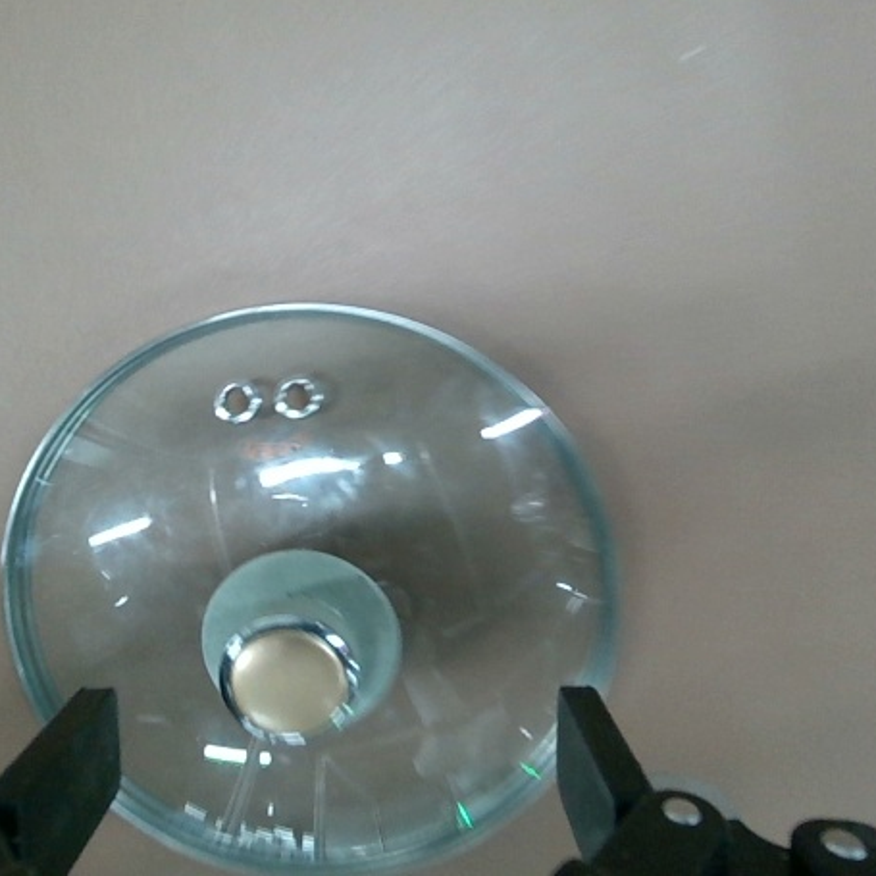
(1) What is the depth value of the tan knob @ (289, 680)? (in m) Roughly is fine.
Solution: 0.24 m
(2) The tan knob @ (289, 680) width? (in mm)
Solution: 43 mm
